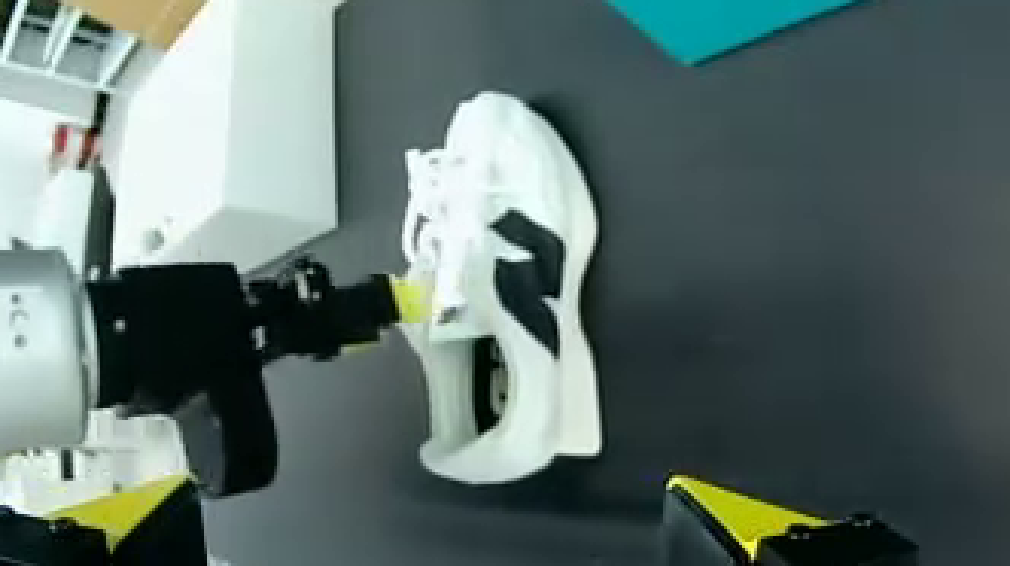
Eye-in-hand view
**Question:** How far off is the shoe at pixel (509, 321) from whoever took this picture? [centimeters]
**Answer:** Its depth is about 41 centimeters.

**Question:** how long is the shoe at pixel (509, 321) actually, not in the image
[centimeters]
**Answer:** Somewhere around 28 centimeters.

